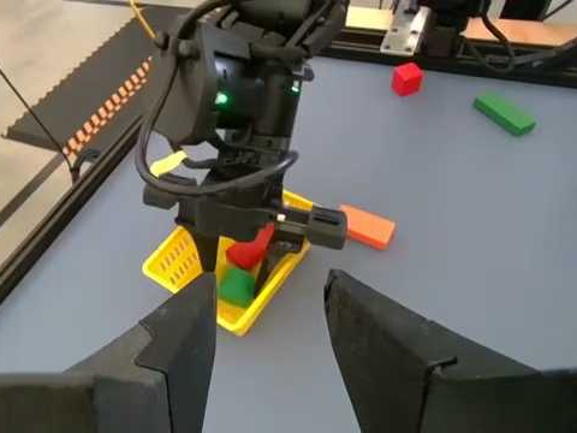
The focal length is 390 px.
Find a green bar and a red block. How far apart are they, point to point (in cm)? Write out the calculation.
Green bar: pixel (493, 104), depth ~ 51.4 cm
Red block: pixel (408, 73), depth ~ 55.1 cm
Offset in the image plane ~ 11.2 cm
Depth offset = 55.1 - 51.4 = 3.7 cm
Distance = sqrt(offset in the image plane**2 + depth offset**2) = sqrt(11.2**2 + 3.7**2) = 11.8 cm
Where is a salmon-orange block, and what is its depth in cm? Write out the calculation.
Pixel: (370, 229)
Edge pixels: (358, 241), (369, 213)
Apparent size = sqrt((369 - 358)**2 + (241 - 213)**2) = 30 px
True size ~ 3.4 cm
Distance = focal length * true size / apparent size = 390 * 3.4 / 30 = 44.2 cm
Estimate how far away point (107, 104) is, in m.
2.150
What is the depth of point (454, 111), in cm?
53.7
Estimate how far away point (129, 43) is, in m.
2.540
